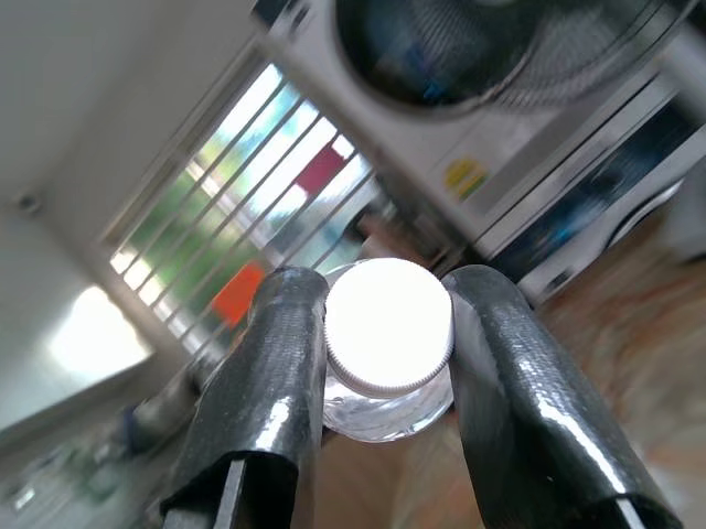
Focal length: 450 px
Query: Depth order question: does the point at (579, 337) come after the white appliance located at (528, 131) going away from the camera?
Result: no
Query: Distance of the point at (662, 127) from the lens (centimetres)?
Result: The camera is 87.9 centimetres from the point at (662, 127).
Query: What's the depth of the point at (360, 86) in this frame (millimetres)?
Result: The point at (360, 86) sits about 1005 millimetres away.
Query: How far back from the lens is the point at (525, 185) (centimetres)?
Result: Close to 95.6 centimetres.
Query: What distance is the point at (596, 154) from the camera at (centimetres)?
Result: Roughly 91.3 centimetres.
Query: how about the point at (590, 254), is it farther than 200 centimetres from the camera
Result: no
